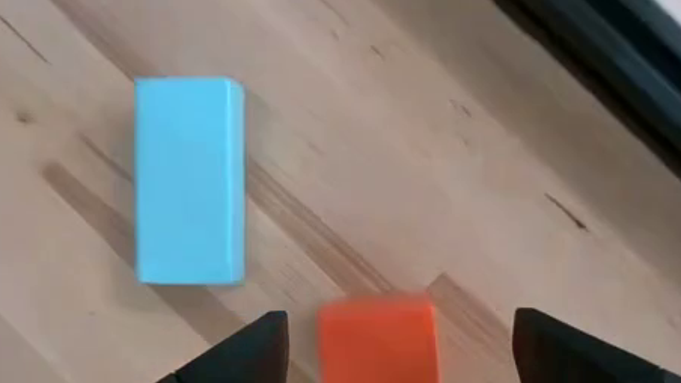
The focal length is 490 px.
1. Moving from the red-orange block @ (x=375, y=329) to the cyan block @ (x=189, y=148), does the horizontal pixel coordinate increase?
no
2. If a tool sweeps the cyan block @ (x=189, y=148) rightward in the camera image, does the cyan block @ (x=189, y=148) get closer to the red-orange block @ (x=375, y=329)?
yes
